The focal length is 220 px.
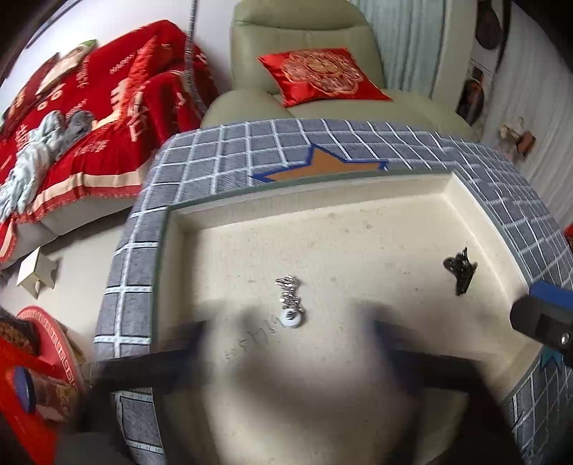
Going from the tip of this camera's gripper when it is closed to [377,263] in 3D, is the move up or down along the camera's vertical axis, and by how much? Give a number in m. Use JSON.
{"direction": "up", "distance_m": 0.021}

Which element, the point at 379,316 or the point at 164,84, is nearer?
the point at 379,316

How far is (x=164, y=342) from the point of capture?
0.347ft

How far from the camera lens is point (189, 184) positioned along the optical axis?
0.22 metres

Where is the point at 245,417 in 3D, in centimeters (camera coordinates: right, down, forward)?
(-2.6, 10.1, 9.8)

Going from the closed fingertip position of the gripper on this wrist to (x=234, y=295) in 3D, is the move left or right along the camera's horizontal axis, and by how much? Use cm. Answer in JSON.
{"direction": "left", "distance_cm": 3.7}

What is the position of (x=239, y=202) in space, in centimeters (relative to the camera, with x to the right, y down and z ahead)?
(-3.9, -3.3, 16.8)

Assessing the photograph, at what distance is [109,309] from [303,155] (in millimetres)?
259

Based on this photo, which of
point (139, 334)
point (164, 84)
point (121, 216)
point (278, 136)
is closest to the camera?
point (139, 334)

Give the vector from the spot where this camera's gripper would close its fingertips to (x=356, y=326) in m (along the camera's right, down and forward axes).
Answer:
(0.044, 0.018, 0.001)

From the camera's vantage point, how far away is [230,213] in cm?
17.3

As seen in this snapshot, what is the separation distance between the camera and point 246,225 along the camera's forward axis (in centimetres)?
18.1

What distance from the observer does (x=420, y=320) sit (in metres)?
0.13

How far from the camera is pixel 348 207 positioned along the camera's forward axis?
0.19 metres

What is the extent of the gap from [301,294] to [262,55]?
1.04 m

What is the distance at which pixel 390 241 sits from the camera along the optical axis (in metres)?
0.17

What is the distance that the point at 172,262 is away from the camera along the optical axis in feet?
0.47

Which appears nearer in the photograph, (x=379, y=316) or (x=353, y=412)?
(x=353, y=412)

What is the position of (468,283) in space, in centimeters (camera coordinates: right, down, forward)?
(14.5, 3.1, 13.3)

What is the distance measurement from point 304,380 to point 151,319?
0.10 meters

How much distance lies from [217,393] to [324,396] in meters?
0.06

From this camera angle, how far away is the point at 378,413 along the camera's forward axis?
97mm

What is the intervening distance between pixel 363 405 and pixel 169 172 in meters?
0.30

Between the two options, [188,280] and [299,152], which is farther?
[299,152]

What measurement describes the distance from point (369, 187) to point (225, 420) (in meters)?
0.21

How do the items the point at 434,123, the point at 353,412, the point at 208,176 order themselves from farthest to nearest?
the point at 434,123, the point at 208,176, the point at 353,412

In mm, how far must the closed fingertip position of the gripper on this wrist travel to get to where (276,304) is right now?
14
